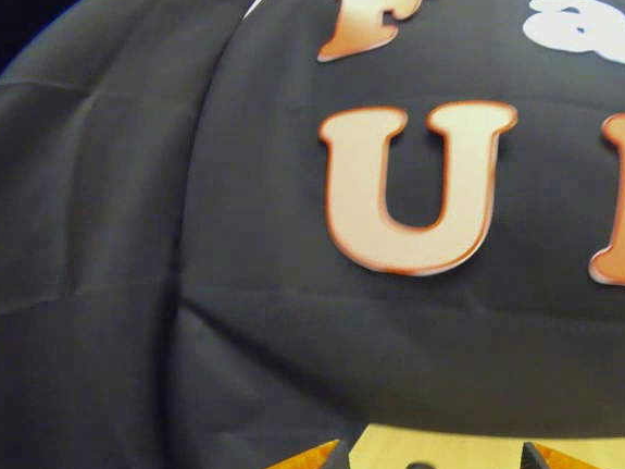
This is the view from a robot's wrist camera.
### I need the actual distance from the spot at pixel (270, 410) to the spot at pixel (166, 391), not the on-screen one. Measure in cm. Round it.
Approximately 23 cm.

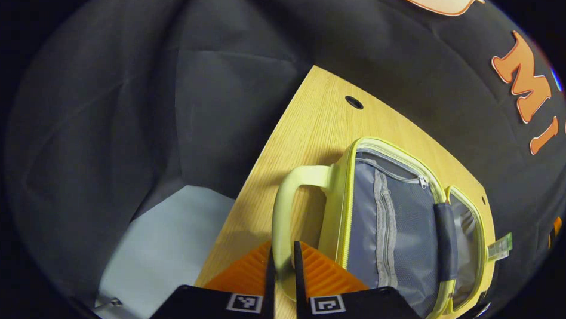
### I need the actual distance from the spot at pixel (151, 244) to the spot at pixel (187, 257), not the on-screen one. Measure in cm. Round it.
Approximately 19 cm.

